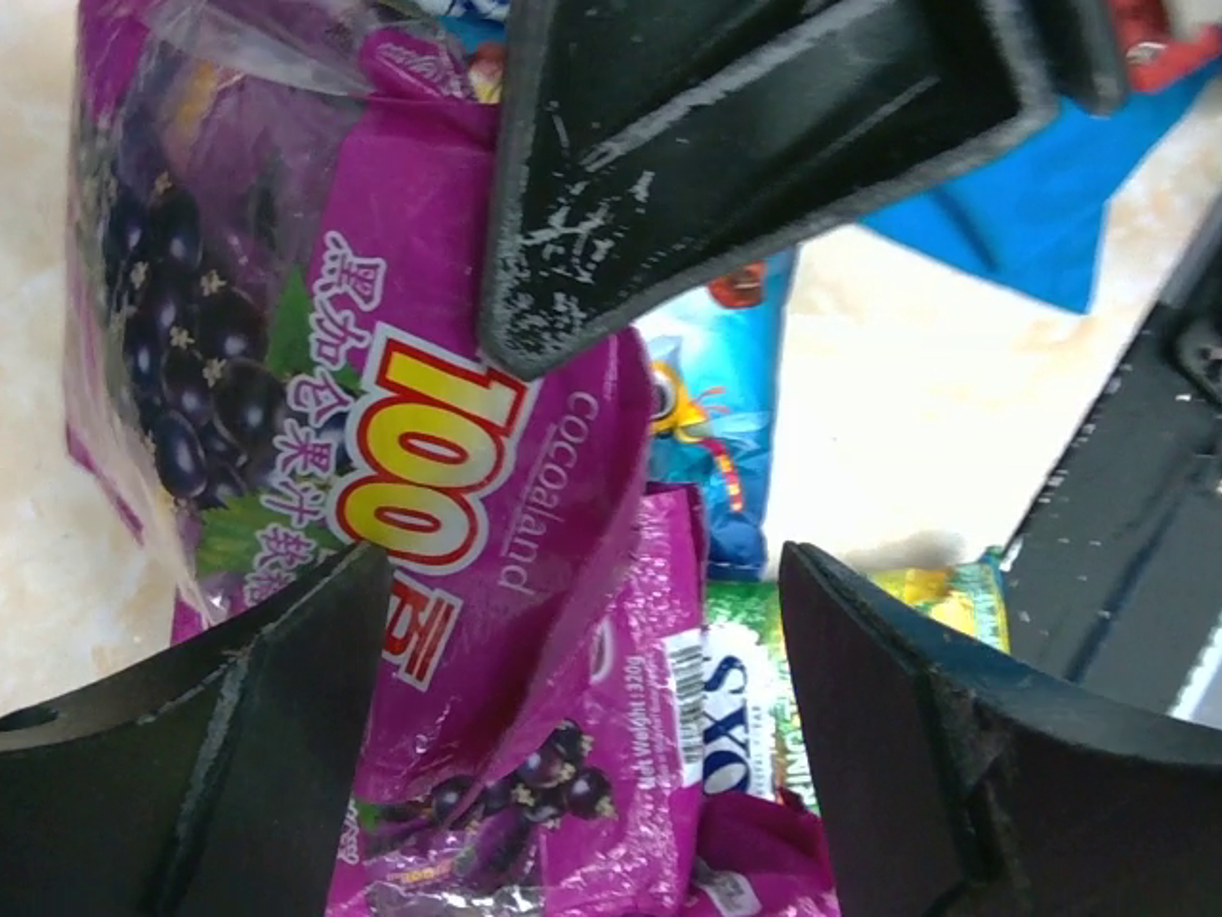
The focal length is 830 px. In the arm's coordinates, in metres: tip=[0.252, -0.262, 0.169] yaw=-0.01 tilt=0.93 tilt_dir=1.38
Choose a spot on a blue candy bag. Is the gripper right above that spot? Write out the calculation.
Blue candy bag: pixel (713, 333)
Spot straight below the gripper: (582, 565)
Offset right in the picture ≈ 0.071 m
Offset up in the picture ≈ 0.066 m
Picture right, in the arm's axes = (cos(yaw), sin(yaw)) = (cos(-0.01), sin(-0.01)) = (1.000, -0.010)
Picture up, in the arm's axes = (-sin(yaw), cos(yaw)) = (0.010, 1.000)
Move = offset right × picture right + offset up × picture up = 0.071 × (1.000, -0.010) + 0.066 × (0.010, 1.000) = (0.072, 0.065) m
Goal = tip + move = (0.252, -0.262) + (0.072, 0.065) = (0.324, -0.197) m
Distance to move = √(0.072² + 0.065²) = 0.097 m
Lined up (within 0.02 m)? 0.097 ≥ 0.02, so no
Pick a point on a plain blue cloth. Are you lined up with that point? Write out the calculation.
Plain blue cloth: pixel (1011, 220)
Spot straight below the gripper: (582, 565)
Offset right in the picture ≈ 0.224 m
Offset up in the picture ≈ 0.129 m
Picture right, in the arm's axes = (cos(yaw), sin(yaw)) = (cos(-0.01), sin(-0.01)) = (1.000, -0.010)
Picture up, in the arm's axes = (-sin(yaw), cos(yaw)) = (0.010, 1.000)
Move = offset right × picture right + offset up × picture up = 0.224 × (1.000, -0.010) + 0.129 × (0.010, 1.000) = (0.225, 0.127) m
Goal = tip + move = (0.252, -0.262) + (0.225, 0.127) = (0.477, -0.135) m
Distance to move = √(0.225² + 0.127²) = 0.258 m
Lined up (within 0.02 m)? 0.258 ≥ 0.02, so no
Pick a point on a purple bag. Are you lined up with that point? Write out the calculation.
Purple bag: pixel (296, 419)
Spot straight below the gripper: (582, 565)
Offset right in the picture ≈ -0.049 m
Offset up in the picture ≈ 0.025 m
Picture right, in the arm's axes = (cos(yaw), sin(yaw)) = (cos(-0.01), sin(-0.01)) = (1.000, -0.010)
Picture up, in the arm's axes = (-sin(yaw), cos(yaw)) = (0.010, 1.000)
Move = offset right × picture right + offset up × picture up = -0.049 × (1.000, -0.010) + 0.025 × (0.010, 1.000) = (-0.049, 0.025) m
Goal = tip + move = (0.252, -0.262) + (-0.049, 0.025) = (0.203, -0.237) m
Distance to move = √((-0.049)² + 0.025²) = 0.055 m
Lined up (within 0.02 m)? 0.055 ≥ 0.02, so no
